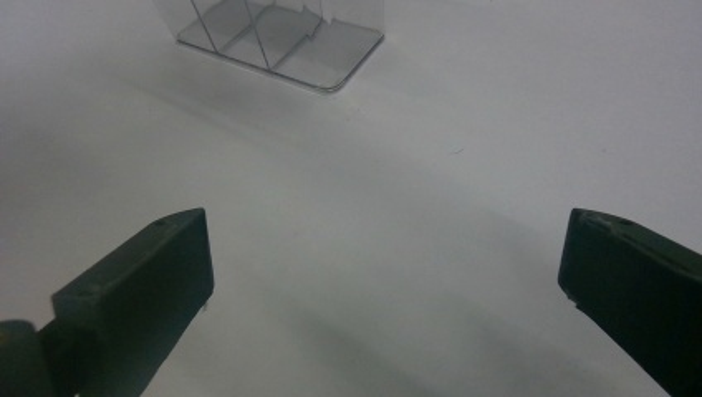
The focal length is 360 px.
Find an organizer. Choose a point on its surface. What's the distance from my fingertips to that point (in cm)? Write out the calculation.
Where the fingertips would meet: at (378, 219), depth: about 11.2 cm
Organizer: at (305, 40), depth: about 21.7 cm
Forward = object depth - fingertip depth = 21.7 - 11.2 = 10.5 cm
Right of the fingertips: about -3.6 cm
Down from the fingertips: about -10.2 cm
Straight-line distance = sqrt(forward^2 + right^2 + down^2) = sqrt(10.5^2 + (-3.6)^2 + (-10.2)^2) = 15.1 cm
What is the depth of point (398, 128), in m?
0.172
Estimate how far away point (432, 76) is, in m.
0.190
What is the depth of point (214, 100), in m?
0.199
